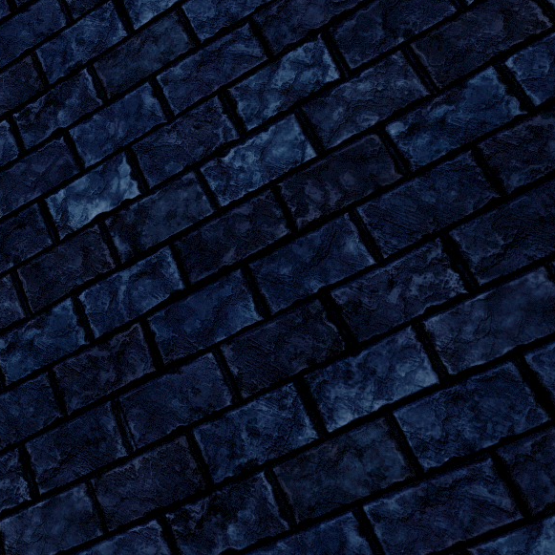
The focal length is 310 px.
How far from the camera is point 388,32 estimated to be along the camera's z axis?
3.14 ft

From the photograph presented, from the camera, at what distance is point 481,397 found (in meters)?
0.81

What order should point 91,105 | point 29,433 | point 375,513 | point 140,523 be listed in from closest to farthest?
point 375,513
point 140,523
point 29,433
point 91,105

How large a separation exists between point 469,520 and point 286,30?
1534mm

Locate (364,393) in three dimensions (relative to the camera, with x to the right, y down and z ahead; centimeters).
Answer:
(25, 33, 86)

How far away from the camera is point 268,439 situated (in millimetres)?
889

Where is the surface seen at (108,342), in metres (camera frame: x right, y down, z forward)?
(-0.56, 0.21, 1.00)

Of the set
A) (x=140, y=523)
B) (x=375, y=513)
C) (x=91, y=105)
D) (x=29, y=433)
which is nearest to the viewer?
(x=375, y=513)

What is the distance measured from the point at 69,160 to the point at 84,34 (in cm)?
48

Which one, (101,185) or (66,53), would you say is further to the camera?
(66,53)

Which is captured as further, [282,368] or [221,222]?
[221,222]

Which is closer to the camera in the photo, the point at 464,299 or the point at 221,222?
the point at 464,299

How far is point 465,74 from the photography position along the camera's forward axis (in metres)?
0.90

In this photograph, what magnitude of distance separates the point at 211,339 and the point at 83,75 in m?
1.07

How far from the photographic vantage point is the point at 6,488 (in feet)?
3.31

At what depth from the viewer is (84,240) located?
105 cm

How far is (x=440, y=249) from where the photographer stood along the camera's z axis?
2.84 feet

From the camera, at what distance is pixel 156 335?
3.21 feet

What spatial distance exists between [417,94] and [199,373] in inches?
42.3

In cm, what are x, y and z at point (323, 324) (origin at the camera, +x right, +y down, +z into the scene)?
(13, 14, 90)

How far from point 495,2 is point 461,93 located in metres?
0.29

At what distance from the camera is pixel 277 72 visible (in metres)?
1.00

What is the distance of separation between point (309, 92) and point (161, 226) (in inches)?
25.2
